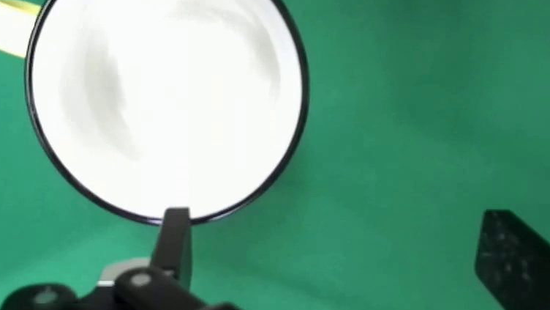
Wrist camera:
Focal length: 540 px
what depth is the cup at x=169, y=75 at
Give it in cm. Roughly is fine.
21 cm.
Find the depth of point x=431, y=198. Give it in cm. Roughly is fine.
29 cm.
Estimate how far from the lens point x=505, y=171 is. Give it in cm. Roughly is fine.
29 cm.
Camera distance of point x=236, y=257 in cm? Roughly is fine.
29 cm.
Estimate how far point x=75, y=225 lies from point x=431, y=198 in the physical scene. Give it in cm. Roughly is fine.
19 cm.
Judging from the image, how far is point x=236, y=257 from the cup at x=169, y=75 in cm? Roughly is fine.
12 cm.
